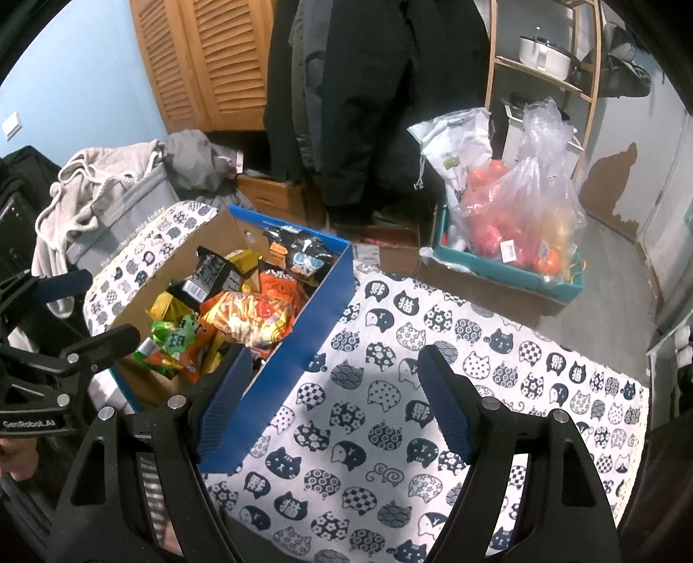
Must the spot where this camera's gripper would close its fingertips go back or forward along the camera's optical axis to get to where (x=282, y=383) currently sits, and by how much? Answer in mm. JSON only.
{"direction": "forward", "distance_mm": 151}

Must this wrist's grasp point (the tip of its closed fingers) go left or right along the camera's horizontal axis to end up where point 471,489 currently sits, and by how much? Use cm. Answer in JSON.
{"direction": "right", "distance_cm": 3.1}

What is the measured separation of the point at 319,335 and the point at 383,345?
8.5cm

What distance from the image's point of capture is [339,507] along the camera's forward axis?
0.22m

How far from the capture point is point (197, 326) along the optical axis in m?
0.30

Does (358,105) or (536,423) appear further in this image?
(358,105)

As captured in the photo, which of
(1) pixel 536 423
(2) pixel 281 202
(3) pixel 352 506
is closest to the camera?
(1) pixel 536 423

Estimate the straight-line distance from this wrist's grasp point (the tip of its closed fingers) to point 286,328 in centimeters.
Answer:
12.2

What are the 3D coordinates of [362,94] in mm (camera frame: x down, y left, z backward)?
(-349, -51, -413)

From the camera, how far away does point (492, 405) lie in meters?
0.07

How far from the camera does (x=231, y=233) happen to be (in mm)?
422

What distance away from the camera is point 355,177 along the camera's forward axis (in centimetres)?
57.5

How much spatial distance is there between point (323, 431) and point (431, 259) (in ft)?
1.24

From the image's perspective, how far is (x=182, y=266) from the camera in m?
0.36

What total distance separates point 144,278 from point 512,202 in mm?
739

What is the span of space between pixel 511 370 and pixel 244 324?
34.8 centimetres

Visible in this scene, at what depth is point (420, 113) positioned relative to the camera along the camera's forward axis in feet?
1.46

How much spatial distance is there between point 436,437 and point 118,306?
628 millimetres

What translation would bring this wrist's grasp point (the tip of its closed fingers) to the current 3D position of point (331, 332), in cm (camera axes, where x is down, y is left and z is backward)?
(3.6, 0.6, -23.7)

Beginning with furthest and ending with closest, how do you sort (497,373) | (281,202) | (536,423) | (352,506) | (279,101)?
1. (281,202)
2. (279,101)
3. (497,373)
4. (352,506)
5. (536,423)

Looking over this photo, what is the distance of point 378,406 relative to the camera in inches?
11.69

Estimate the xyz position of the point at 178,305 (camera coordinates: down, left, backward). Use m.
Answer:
(0.033, 0.201, -0.300)

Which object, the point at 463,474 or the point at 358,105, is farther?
the point at 358,105

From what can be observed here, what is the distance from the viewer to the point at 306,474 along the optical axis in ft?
0.81

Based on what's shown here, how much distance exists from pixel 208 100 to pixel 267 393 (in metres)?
0.94

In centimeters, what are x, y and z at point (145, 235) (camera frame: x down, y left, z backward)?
(-11.0, 47.0, -53.5)
